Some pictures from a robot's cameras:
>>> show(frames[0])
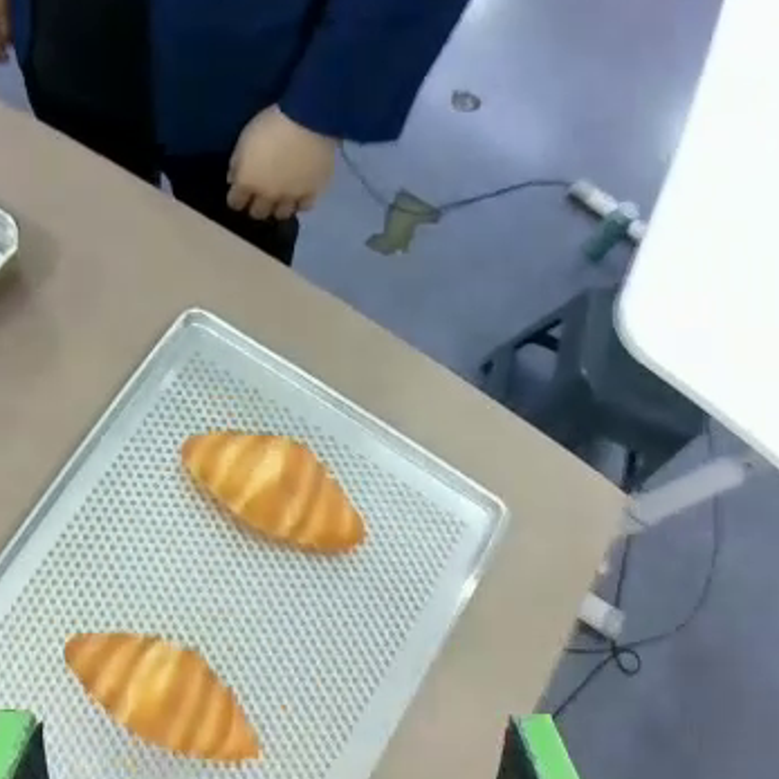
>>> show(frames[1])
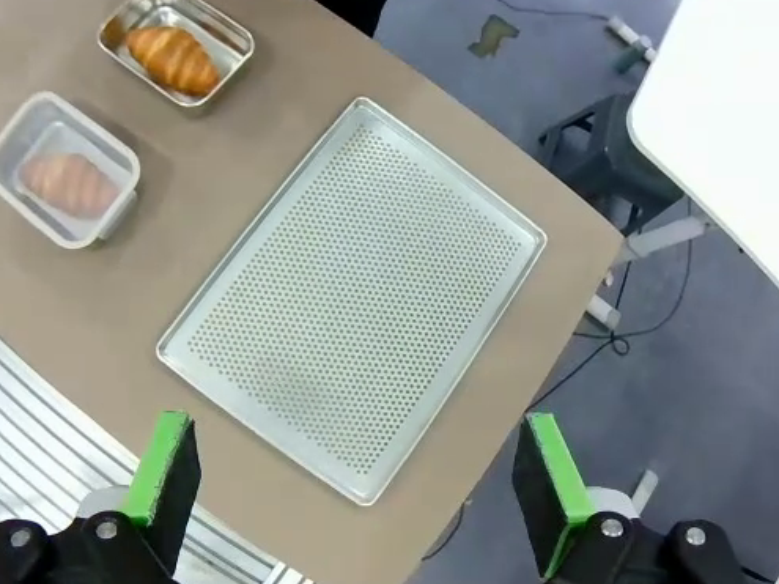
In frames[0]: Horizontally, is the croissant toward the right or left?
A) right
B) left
B) left
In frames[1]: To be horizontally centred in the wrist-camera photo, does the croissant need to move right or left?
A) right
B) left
A) right
